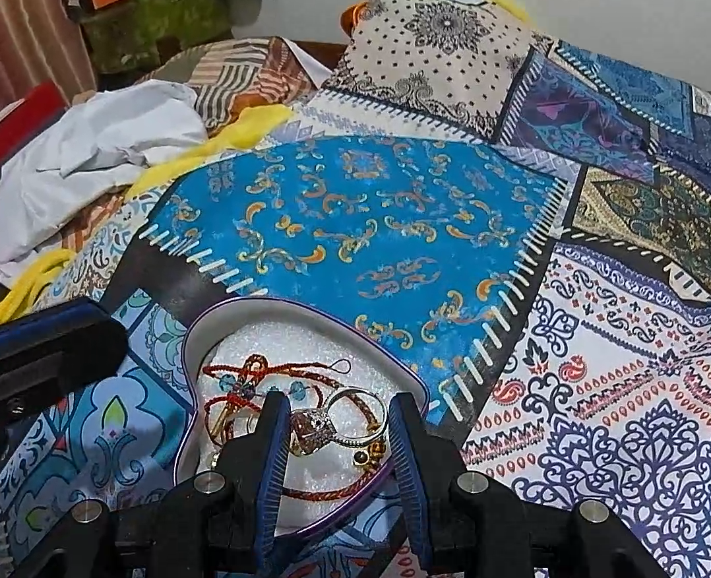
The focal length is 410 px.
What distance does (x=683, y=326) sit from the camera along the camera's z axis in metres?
0.18

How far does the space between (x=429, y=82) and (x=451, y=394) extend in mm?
380

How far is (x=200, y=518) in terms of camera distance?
6.4 centimetres

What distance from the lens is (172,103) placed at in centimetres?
72.6

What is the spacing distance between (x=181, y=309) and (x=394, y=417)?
0.13m

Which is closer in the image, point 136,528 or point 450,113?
point 136,528

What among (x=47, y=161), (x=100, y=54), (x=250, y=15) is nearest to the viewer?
(x=47, y=161)

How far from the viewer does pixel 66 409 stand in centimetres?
17.2

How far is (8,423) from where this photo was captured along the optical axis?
68 millimetres

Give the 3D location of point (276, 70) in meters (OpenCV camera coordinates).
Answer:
(-0.168, -0.486, 0.800)

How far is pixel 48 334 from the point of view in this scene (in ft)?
0.27

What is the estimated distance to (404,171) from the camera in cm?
27.0

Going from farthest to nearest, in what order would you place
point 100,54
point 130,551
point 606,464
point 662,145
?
1. point 100,54
2. point 662,145
3. point 606,464
4. point 130,551

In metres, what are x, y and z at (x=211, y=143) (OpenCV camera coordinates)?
(-0.156, -0.161, 0.409)

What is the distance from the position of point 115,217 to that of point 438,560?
0.28 meters

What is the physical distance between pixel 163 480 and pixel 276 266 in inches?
4.70

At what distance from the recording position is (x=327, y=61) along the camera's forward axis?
80.1 cm

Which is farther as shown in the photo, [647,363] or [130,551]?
[647,363]

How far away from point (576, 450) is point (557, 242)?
0.13 metres

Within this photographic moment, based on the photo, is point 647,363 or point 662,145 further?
point 662,145

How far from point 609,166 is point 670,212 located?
7.6 cm

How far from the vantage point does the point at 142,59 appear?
1145mm

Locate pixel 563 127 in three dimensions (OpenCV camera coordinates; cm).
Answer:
(26.6, -20.7, 44.2)
